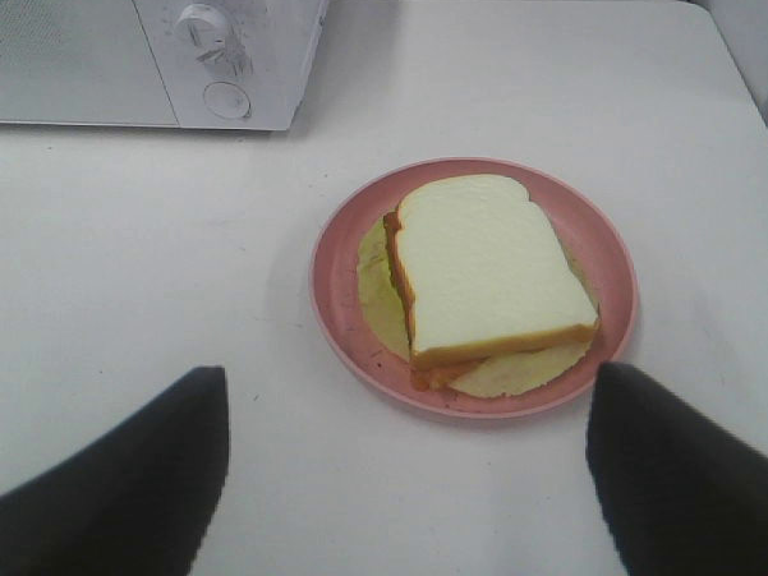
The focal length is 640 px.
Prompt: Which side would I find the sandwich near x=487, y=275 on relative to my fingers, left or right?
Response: right

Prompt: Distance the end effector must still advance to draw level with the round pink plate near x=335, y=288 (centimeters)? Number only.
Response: 28.9

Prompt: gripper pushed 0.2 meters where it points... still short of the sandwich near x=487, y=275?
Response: yes

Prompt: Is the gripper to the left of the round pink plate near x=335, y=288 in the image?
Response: no

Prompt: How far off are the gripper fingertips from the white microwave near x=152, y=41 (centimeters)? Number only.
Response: 43.4

